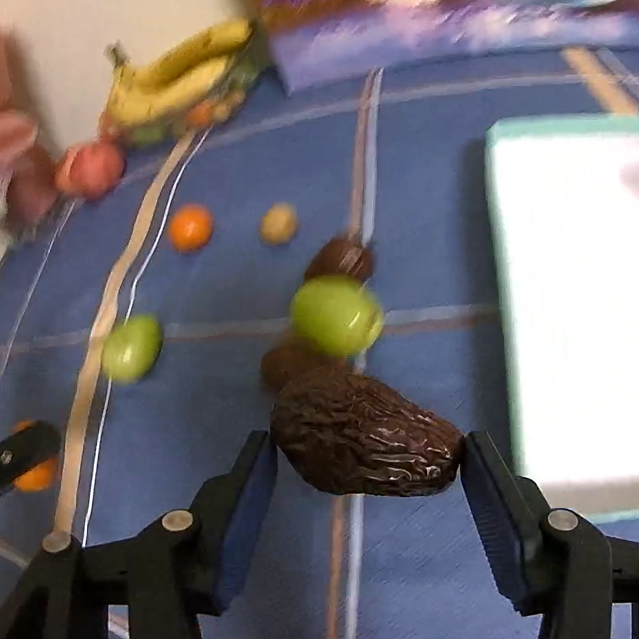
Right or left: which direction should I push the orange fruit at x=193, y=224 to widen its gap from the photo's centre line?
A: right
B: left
B
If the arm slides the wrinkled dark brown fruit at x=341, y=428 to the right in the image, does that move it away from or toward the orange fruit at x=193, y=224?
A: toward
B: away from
B
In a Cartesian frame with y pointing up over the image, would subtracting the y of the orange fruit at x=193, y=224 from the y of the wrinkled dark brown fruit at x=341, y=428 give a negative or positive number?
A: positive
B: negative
B
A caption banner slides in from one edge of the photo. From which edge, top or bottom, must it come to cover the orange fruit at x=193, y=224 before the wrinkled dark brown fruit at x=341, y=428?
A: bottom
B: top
B
